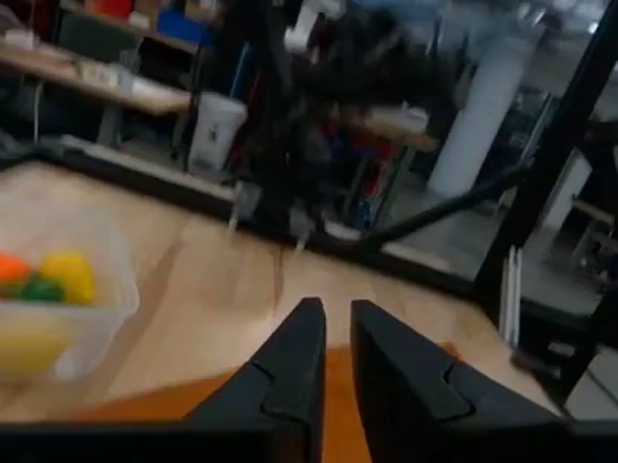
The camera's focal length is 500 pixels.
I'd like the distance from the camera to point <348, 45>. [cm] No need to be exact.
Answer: In camera coordinates, point <348, 45> has a depth of 57cm.
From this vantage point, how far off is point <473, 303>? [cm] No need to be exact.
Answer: Looking through the camera, point <473, 303> is about 83cm away.
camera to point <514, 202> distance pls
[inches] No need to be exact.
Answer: In this image, the depth of point <514, 202> is roughly 31in.
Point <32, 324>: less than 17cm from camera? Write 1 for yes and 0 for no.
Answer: 0
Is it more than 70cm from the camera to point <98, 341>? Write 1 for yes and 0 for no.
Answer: 0
